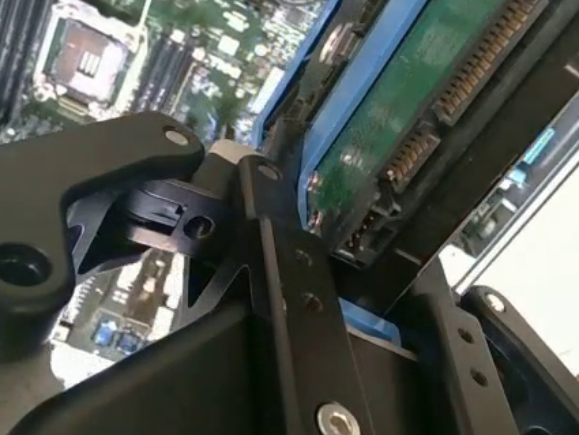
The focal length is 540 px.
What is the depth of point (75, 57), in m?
0.446
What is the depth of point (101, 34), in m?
0.437
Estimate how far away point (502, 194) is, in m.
0.369
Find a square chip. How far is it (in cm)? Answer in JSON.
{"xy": [87, 63], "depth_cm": 44.9}
